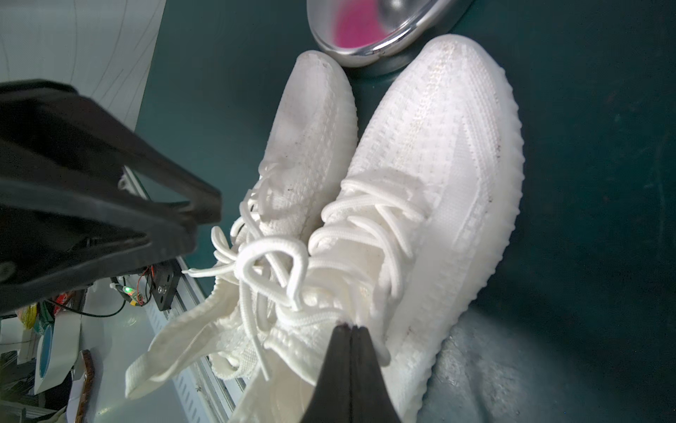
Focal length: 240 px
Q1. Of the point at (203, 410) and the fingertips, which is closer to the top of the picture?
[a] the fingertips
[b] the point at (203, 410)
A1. [a]

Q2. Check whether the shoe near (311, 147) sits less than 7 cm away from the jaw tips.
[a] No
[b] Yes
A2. [a]

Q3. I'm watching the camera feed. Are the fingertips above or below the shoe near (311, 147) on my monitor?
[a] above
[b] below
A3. [b]

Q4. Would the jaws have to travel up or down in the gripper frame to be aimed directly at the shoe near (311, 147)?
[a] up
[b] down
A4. [a]

